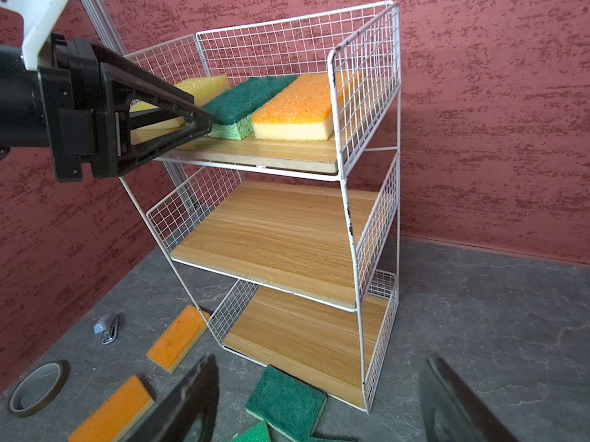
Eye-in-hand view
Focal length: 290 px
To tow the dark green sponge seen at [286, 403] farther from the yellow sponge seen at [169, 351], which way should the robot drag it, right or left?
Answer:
right
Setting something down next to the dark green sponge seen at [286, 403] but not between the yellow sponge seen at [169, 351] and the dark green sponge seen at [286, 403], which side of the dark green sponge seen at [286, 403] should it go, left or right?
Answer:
right
